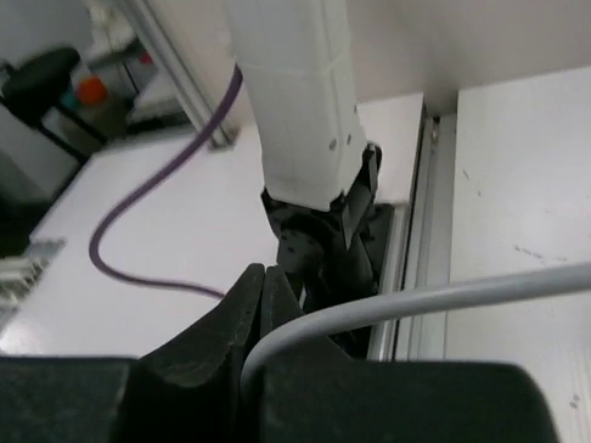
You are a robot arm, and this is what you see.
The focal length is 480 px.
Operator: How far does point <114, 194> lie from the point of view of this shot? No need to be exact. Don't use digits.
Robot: Seven hundred fifty millimetres.
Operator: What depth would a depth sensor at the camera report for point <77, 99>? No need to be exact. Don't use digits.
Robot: Two thousand three hundred eight millimetres.
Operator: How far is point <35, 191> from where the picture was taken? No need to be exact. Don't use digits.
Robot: Two thousand seven hundred seventy-five millimetres.
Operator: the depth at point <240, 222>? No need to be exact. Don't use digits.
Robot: Five hundred seventy-three millimetres.
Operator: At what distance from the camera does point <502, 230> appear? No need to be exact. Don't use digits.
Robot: Four hundred twenty-six millimetres.
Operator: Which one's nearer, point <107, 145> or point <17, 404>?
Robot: Point <17, 404>.
